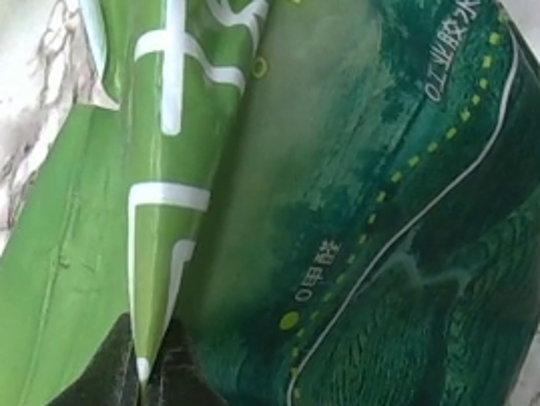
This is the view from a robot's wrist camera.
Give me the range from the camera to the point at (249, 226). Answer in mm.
roughly 148 millimetres
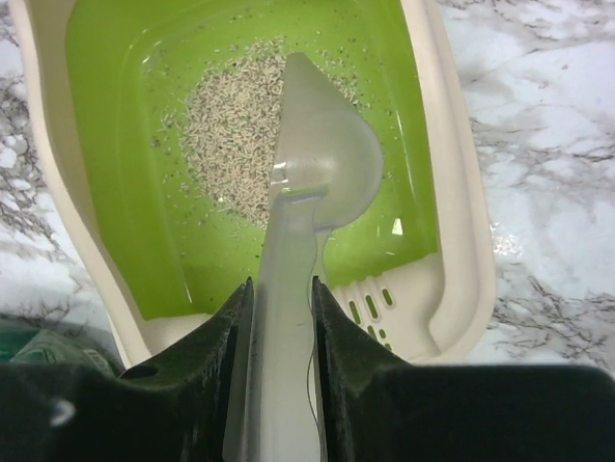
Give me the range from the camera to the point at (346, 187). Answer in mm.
roughly 166 millimetres
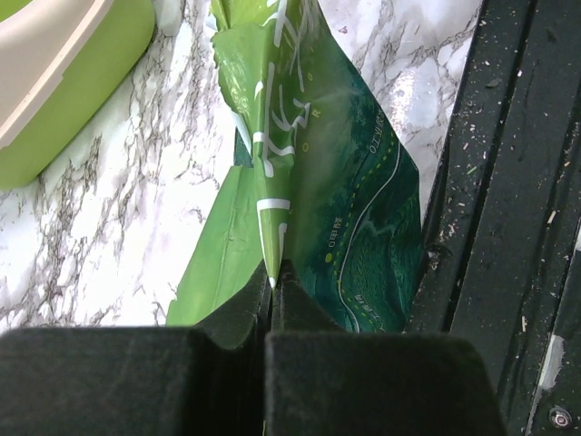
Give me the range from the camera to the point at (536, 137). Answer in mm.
roughly 254 millimetres
